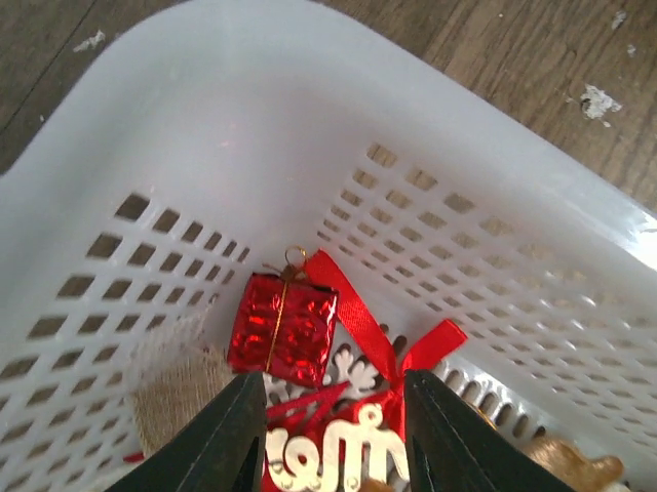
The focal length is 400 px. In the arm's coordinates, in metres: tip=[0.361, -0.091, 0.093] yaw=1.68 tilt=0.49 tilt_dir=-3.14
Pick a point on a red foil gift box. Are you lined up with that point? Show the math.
Red foil gift box: at (285, 320)
Going straight down, the gripper lands at: (329, 358)
Gap right in the picture ~ -0.014 m
Gap up in the picture ~ 0.014 m
Picture right, in the arm's axes = (cos(yaw), sin(yaw)) = (cos(1.68), sin(1.68)) = (-0.109, 0.994)
Picture up, in the arm's axes = (-sin(yaw), cos(yaw)) = (-0.994, -0.109)
Move = gap right * picture right + gap up * picture up = -0.014 * (-0.109, 0.994) + 0.014 * (-0.994, -0.109) = (-0.012, -0.015) m
Goal = tip + move = (0.361, -0.091) + (-0.012, -0.015) = (0.349, -0.106) m
Length of the move = sqrt((-0.012)**2 + (-0.015)**2) = 0.019 m
Lined up (within 0.02 m)? 0.019 < 0.02, so yes
